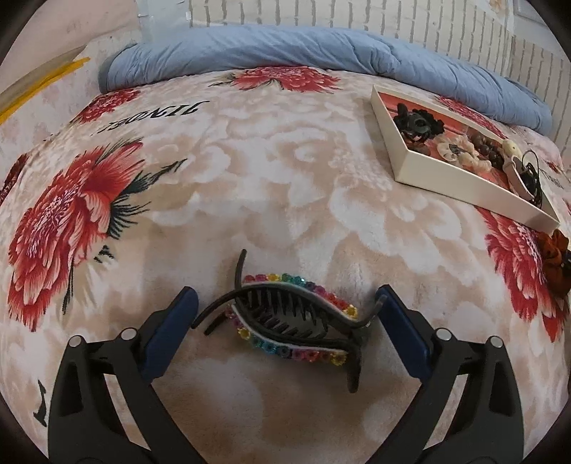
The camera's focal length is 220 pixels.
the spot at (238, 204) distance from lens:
6.1 in.
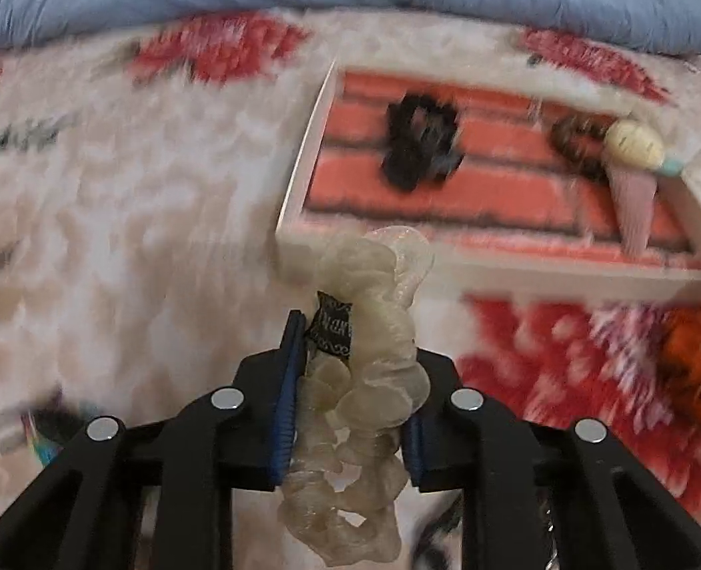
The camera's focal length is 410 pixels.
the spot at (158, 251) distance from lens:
9.2 in.
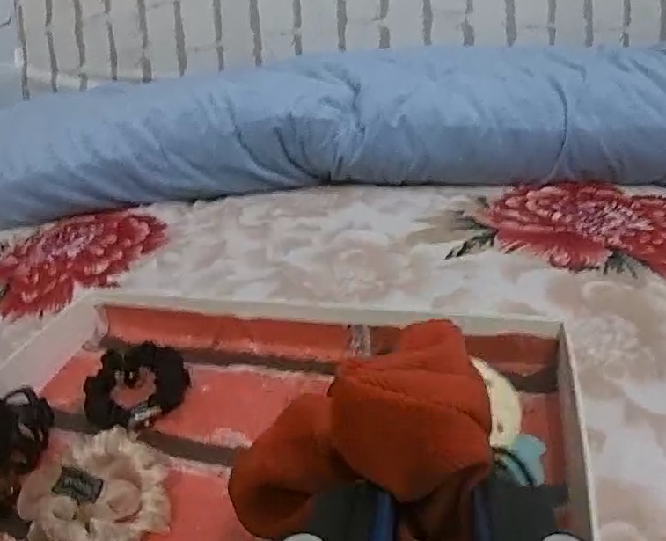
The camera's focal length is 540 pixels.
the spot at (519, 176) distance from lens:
23.4 in.
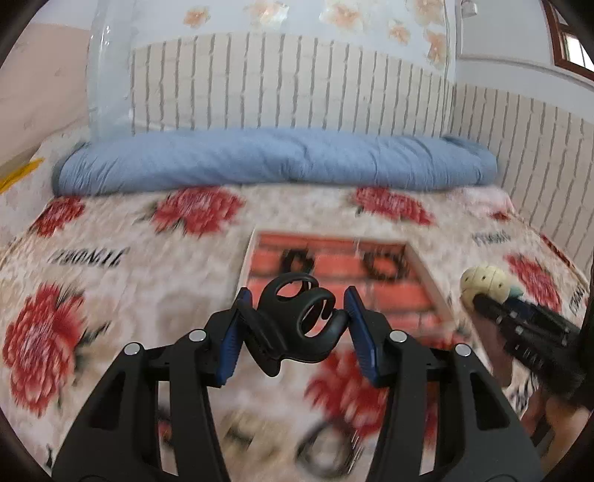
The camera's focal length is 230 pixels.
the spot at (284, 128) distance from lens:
33.8 in.
